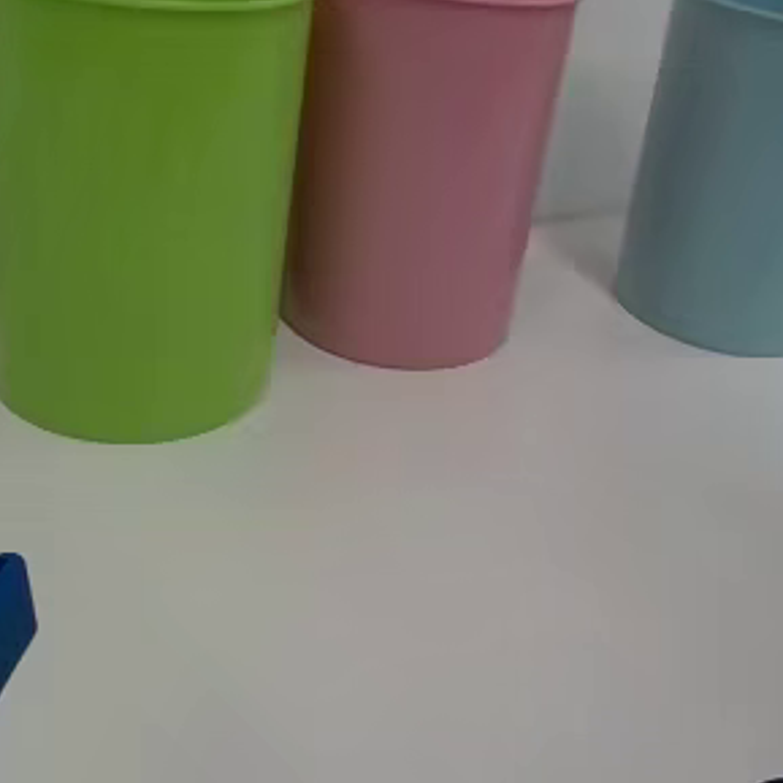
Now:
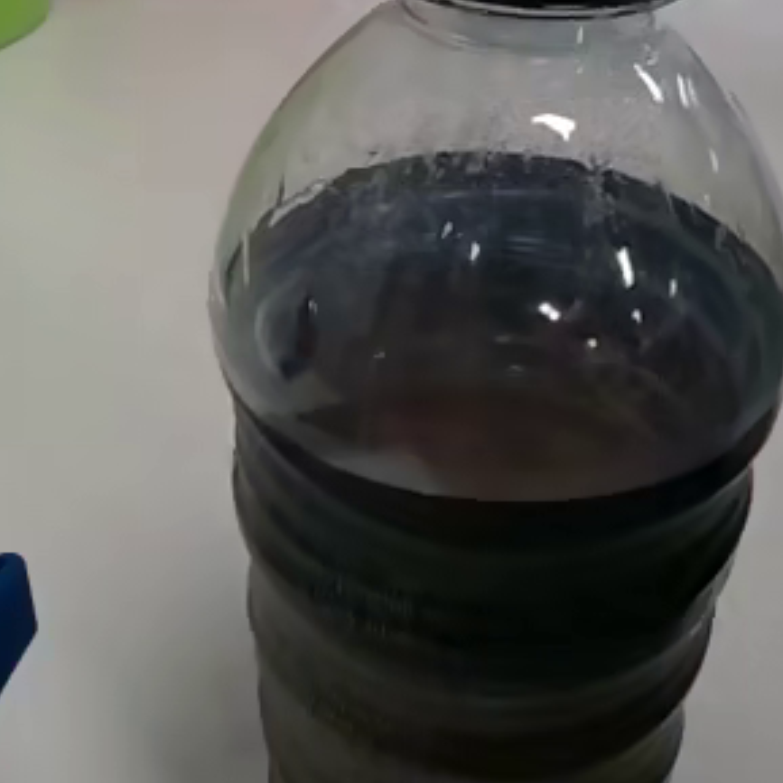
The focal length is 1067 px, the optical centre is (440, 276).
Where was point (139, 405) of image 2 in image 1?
out of view
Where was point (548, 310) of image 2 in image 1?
out of view
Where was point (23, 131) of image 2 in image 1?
[249, 525]
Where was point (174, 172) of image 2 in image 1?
[372, 599]
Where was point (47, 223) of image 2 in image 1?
[268, 640]
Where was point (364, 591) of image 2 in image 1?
out of view
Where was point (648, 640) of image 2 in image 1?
out of view
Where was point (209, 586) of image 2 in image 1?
out of view
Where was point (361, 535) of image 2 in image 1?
out of view
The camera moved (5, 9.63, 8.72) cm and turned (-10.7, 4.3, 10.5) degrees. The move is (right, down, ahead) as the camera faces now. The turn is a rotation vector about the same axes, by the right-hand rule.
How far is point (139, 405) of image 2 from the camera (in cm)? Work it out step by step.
Match in image 1: out of view, so can't triangulate
Estimated depth ≈ 28.1 cm
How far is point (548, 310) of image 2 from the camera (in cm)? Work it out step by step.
Match in image 1: out of view, so can't triangulate
Estimated depth ≈ 9.9 cm
